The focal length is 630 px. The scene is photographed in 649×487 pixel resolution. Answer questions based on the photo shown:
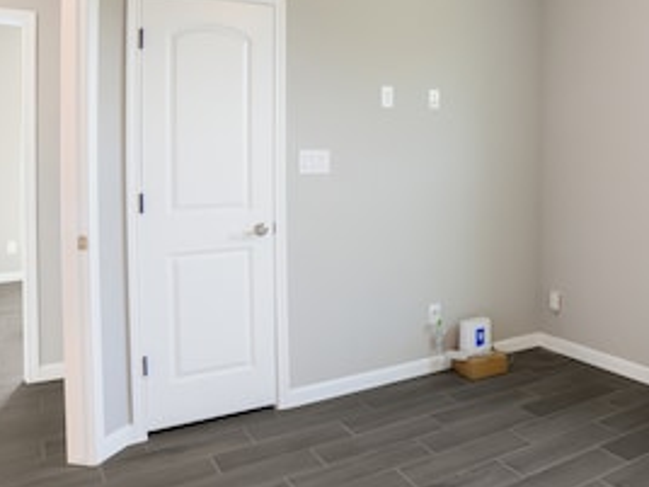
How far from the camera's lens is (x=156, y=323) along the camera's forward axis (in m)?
3.36

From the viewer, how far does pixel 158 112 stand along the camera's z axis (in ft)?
10.6

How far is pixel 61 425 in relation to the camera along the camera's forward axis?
368 cm

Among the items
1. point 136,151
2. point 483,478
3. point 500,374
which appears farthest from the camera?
point 500,374

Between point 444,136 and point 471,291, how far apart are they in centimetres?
101

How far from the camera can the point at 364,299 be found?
3732 millimetres

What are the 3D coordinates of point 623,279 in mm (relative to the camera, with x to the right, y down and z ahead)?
(1793, 232, 3542)

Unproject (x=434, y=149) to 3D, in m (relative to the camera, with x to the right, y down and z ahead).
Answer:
(0.69, -0.58, 3.79)

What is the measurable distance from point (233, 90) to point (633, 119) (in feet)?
7.27

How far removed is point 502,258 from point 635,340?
98 centimetres

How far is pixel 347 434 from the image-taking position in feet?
10.6

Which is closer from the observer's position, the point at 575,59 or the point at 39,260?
the point at 575,59

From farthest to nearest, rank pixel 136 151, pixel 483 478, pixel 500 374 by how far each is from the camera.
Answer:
pixel 500 374 → pixel 136 151 → pixel 483 478

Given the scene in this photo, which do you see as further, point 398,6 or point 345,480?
point 398,6

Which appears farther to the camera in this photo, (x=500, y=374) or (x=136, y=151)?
(x=500, y=374)

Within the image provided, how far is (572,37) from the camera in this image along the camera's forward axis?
12.1ft

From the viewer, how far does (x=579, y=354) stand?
12.9 ft

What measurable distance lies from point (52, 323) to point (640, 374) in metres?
3.54

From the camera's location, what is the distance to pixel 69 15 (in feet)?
9.88

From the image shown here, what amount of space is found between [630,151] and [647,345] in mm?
1129

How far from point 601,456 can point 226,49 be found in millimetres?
2626

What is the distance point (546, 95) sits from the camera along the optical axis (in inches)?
157

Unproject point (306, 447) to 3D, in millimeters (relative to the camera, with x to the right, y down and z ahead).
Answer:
(-34, 915, 3166)
